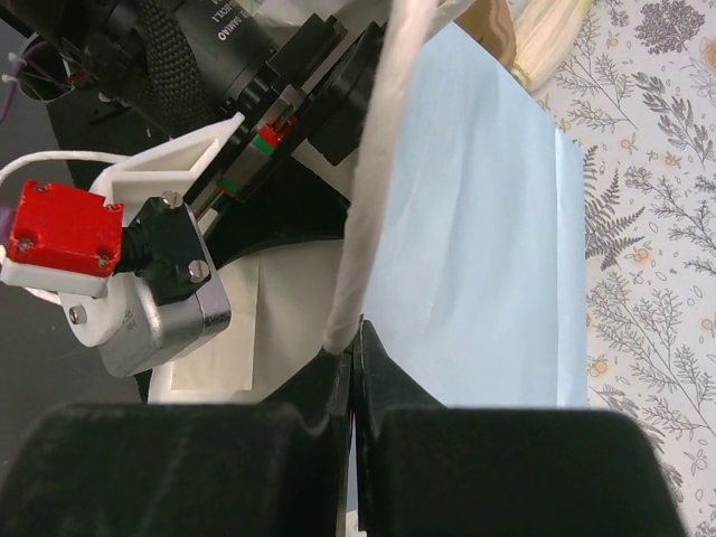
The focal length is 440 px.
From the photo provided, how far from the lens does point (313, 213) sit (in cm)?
22.8

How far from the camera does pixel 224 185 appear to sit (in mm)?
150

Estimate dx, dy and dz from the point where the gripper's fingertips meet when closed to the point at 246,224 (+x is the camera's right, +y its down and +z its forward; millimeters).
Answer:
(-50, -42, 55)

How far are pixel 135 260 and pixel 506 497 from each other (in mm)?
95

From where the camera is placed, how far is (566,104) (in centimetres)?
42.5

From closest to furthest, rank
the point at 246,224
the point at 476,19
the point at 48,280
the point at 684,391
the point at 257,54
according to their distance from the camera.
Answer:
the point at 48,280 → the point at 257,54 → the point at 246,224 → the point at 684,391 → the point at 476,19

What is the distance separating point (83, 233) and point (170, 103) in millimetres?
76

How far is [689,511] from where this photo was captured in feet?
1.164

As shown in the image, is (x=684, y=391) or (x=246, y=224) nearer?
(x=246, y=224)

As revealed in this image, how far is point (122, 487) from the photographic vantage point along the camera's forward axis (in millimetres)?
30

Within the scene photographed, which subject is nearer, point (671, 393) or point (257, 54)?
point (257, 54)

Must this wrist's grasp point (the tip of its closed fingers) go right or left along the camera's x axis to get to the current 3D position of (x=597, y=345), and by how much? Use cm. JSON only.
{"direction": "right", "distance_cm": 21.3}

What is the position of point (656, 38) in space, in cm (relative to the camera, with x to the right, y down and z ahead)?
(29.0, -22.9, 42.4)

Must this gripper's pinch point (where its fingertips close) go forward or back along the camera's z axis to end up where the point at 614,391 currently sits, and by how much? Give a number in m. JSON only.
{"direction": "forward", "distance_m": 0.228}

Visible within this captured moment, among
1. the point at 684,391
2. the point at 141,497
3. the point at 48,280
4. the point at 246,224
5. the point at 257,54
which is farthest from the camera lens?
the point at 684,391

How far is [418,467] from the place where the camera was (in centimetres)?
3.1

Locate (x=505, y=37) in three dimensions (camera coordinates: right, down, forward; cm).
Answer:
(12.6, -20.2, 37.3)

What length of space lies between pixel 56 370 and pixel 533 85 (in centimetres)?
55.2

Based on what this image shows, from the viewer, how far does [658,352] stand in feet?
1.238

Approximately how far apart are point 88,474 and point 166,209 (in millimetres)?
90

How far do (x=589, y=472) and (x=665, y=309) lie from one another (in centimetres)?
43.4

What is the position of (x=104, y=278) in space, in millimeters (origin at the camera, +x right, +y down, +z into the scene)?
(-54, 1, 93)

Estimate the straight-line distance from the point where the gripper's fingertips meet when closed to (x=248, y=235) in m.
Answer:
0.082

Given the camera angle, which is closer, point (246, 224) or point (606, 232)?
point (246, 224)

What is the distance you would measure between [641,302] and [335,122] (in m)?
0.373

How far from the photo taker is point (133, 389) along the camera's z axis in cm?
43.8

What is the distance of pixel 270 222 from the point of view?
0.695ft
